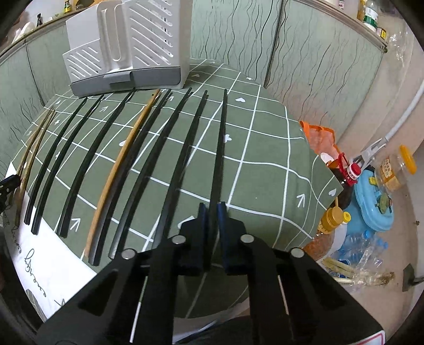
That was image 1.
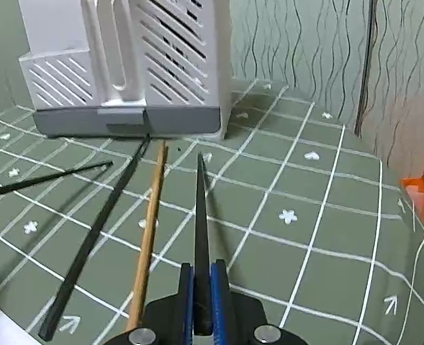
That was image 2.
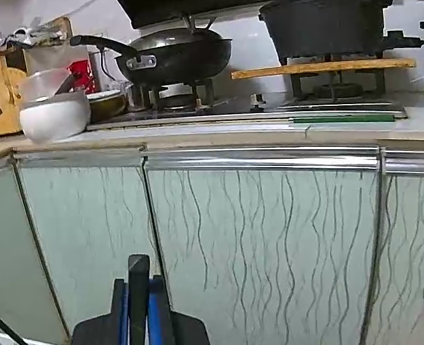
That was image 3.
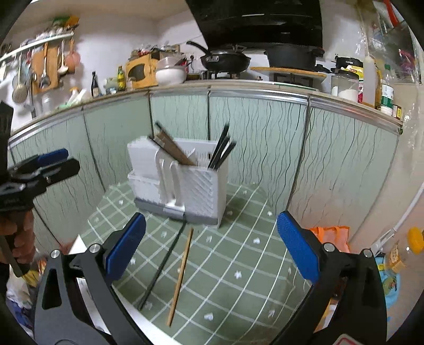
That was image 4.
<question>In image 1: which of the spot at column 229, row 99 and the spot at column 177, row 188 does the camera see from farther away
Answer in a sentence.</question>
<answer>Comparing the spot at column 177, row 188 and the spot at column 229, row 99, the more distant object is the spot at column 229, row 99.</answer>
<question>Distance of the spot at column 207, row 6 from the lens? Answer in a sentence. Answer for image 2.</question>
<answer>Relative to the camera, the spot at column 207, row 6 sits at a depth of 26.5cm.</answer>
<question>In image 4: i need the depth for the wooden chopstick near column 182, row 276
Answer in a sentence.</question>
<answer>From where the picture was taken, the wooden chopstick near column 182, row 276 is about 26.0cm away.</answer>
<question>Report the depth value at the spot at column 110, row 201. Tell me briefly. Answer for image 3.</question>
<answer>The depth of the spot at column 110, row 201 is 79.8cm.</answer>
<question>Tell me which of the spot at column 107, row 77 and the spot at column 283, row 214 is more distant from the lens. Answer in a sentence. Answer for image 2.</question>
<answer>For the spot at column 107, row 77 versus the spot at column 283, row 214, the deeper object is the spot at column 107, row 77.</answer>
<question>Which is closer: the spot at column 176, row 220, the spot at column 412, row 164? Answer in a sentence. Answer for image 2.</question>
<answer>Comparing how far the spot at column 176, row 220 and the spot at column 412, row 164 are from the camera, the nearer is the spot at column 176, row 220.</answer>
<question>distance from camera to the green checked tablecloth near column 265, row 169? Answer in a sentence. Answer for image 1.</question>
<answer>From where the picture was taken, the green checked tablecloth near column 265, row 169 is about 15.1cm away.</answer>
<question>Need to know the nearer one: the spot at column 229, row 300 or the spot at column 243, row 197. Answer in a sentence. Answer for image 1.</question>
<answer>From the camera's viewpoint, the closer of the spot at column 229, row 300 and the spot at column 243, row 197 is the spot at column 229, row 300.</answer>
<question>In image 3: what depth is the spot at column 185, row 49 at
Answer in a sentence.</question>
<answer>The distance between the camera and the spot at column 185, row 49 comes out to 85.5cm.</answer>
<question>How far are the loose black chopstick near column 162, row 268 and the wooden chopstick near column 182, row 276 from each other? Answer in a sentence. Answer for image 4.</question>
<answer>The straight-line distance between the loose black chopstick near column 162, row 268 and the wooden chopstick near column 182, row 276 is 4.5cm.</answer>
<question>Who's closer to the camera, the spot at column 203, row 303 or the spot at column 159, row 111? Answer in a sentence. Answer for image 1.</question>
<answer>The nearer to the camera, of the spot at column 203, row 303 and the spot at column 159, row 111, is the spot at column 203, row 303.</answer>
